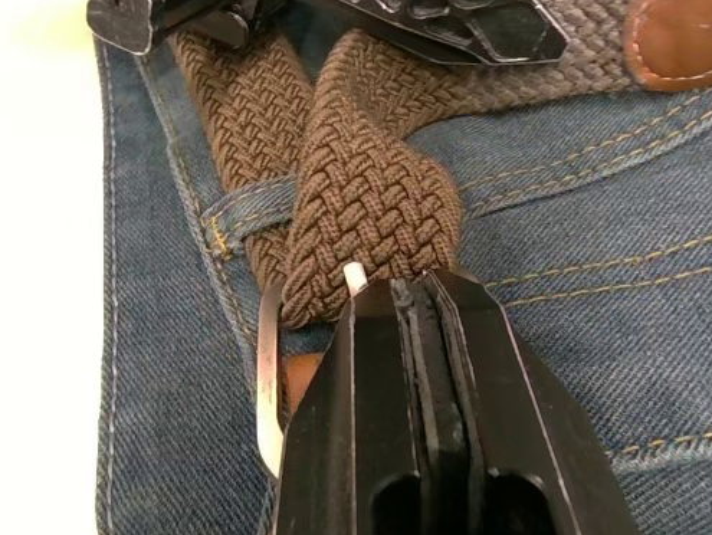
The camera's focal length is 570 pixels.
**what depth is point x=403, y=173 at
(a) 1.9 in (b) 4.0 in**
b

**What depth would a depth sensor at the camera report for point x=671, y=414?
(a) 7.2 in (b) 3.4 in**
b

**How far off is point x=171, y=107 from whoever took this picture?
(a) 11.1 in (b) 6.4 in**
b

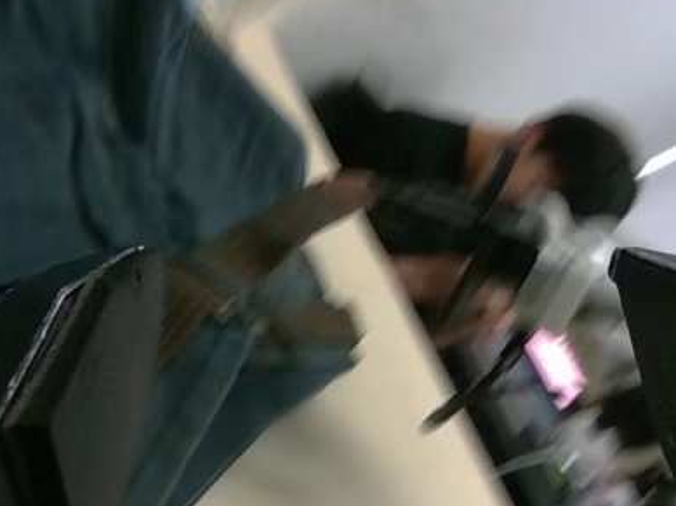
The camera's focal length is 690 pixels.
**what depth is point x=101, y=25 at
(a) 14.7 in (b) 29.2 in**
a

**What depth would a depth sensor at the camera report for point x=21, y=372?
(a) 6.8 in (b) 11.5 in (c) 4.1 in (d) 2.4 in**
d

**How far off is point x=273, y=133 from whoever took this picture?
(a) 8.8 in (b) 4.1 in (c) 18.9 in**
c

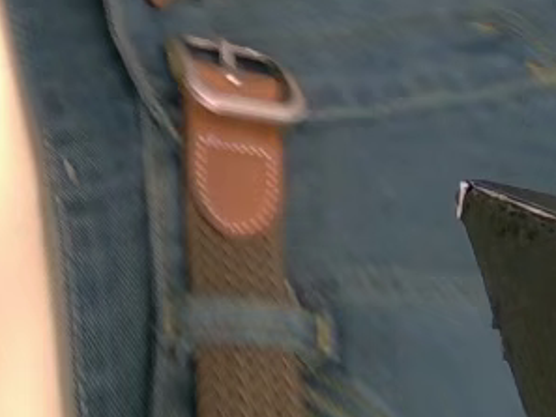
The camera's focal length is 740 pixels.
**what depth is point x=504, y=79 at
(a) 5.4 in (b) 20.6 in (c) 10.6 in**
c

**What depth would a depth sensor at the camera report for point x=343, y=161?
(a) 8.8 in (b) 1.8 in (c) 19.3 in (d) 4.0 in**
a

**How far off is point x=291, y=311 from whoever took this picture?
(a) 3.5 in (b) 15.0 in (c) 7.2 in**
c

